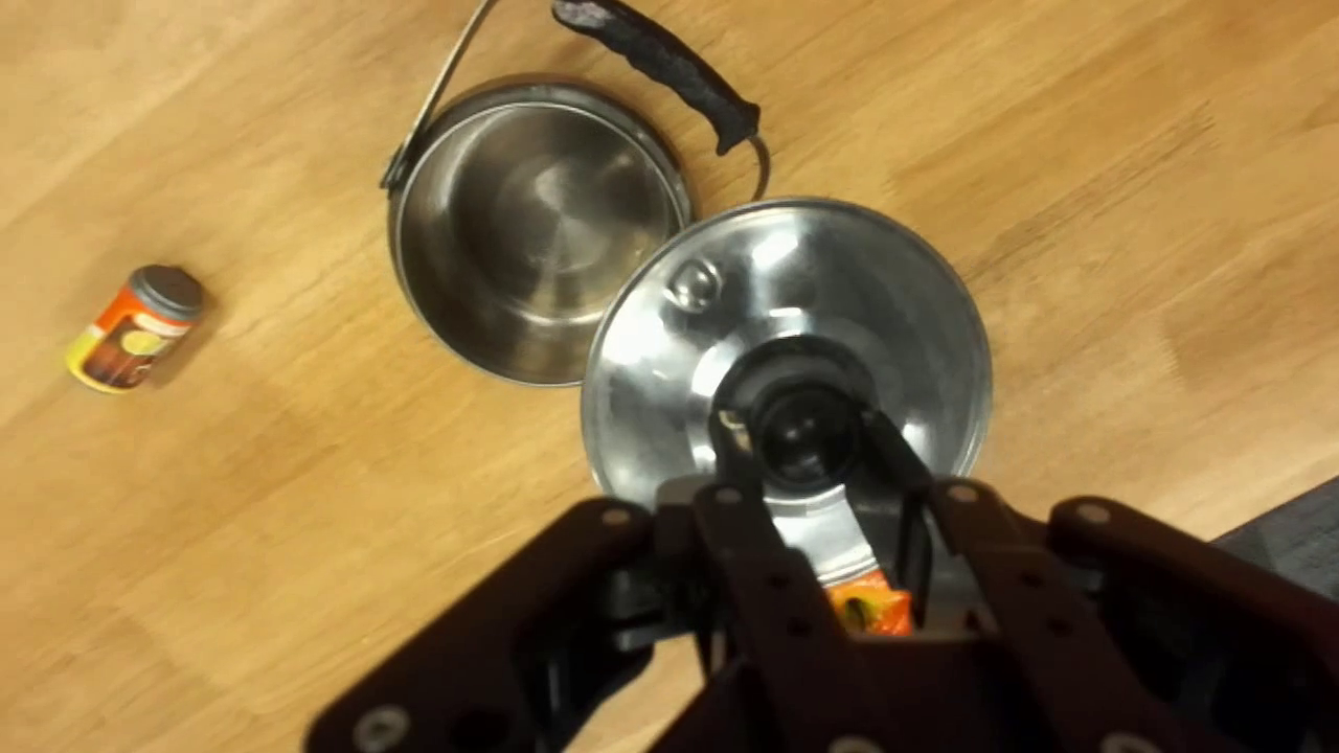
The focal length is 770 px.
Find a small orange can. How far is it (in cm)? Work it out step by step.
Position in the image: (136, 331)
Endpoints: (92, 387), (187, 272)
Size in the image = √((187 - 92)² + (387 - 272)²) = 149 px
True size ≈ 6.1 cm
Distance from the camera = focal length · true size / size in the image = 770 · 6.1 / 149 = 31.5 cm
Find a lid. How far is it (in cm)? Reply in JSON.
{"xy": [889, 288], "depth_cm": 17.3}
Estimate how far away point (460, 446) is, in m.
0.369
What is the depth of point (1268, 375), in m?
0.377
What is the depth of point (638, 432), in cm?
18.1
